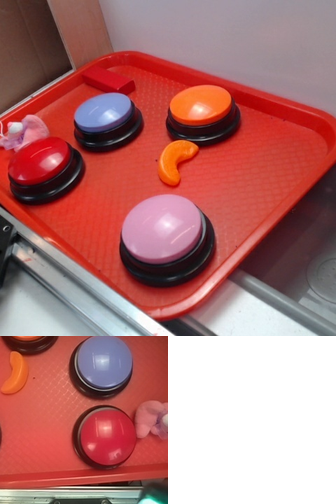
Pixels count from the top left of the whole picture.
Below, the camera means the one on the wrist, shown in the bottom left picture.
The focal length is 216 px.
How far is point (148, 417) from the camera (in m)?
0.293
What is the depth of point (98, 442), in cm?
27.4
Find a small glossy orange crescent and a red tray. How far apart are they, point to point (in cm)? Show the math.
Small glossy orange crescent: pixel (16, 373), depth ≈ 29.2 cm
Red tray: pixel (52, 457), depth ≈ 30.5 cm
Difference in the image plane ≈ 12.5 cm
Depth difference = 30.5 − 29.2 = 1.3 cm
Total distance = √(difference in the image plane² + depth difference²) = √(12.5² + 1.3²) = 12.6 cm
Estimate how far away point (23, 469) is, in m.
0.304
